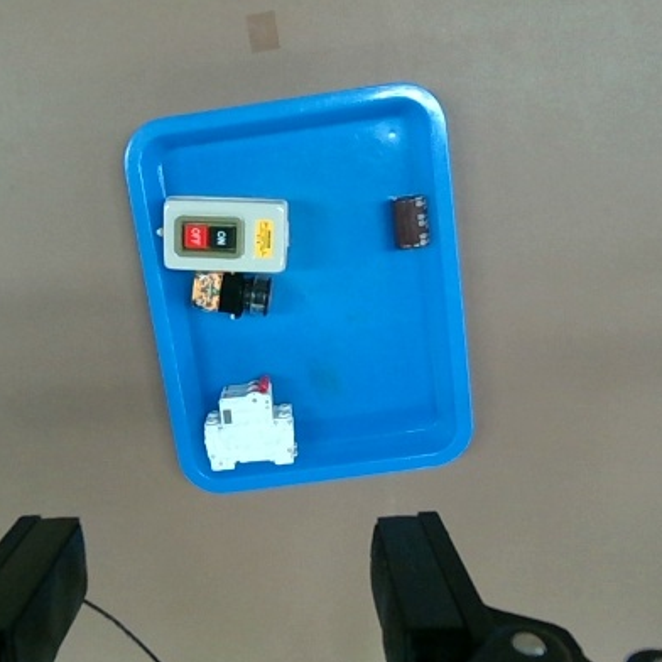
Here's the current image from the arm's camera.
Q1. Does the blue tray have a width larger than 10 centimetres?
A1. Yes

Q2. depth from camera for the blue tray
Round it. Spell it out.
A2. Fifty-nine centimetres

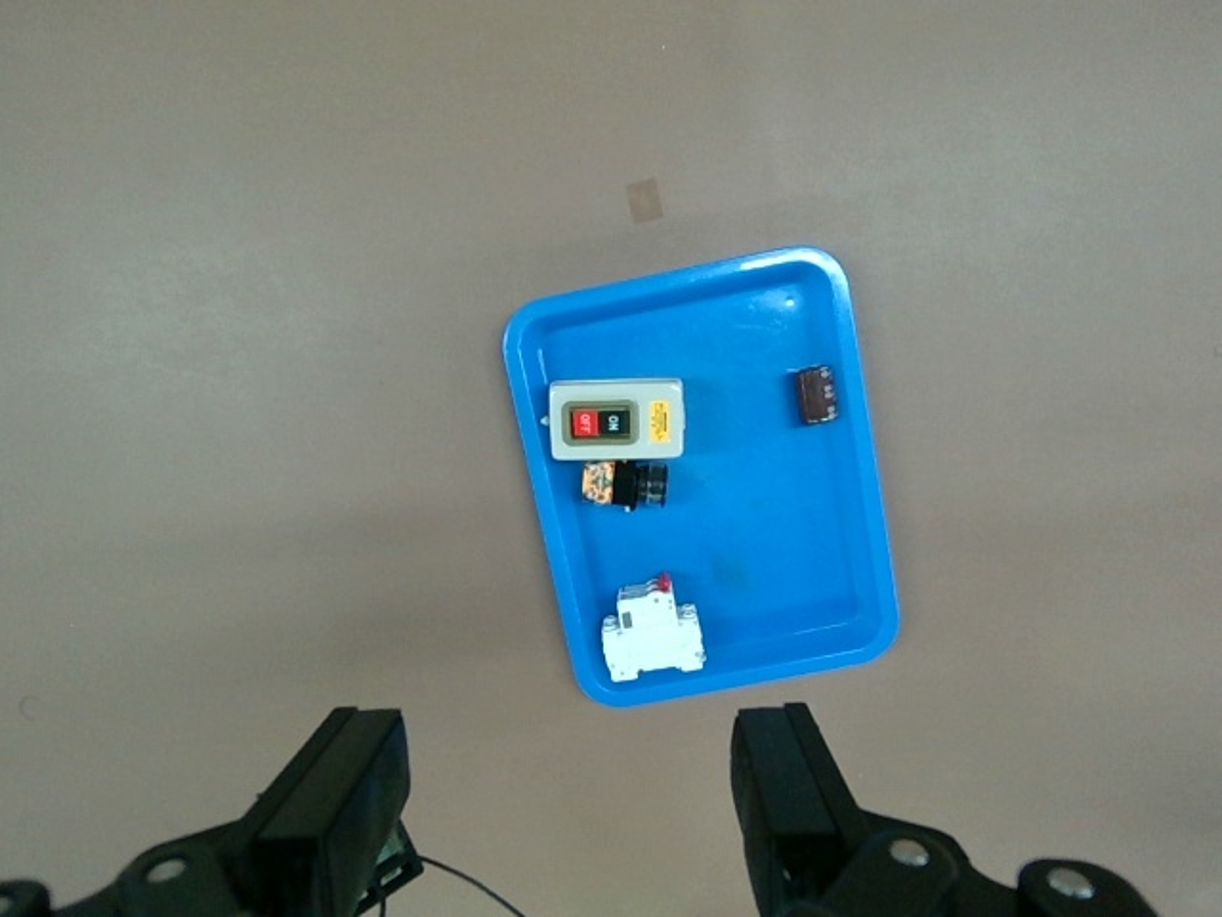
Q3. depth from camera for the blue tray
Round it. Spell it out.
A3. Sixty centimetres

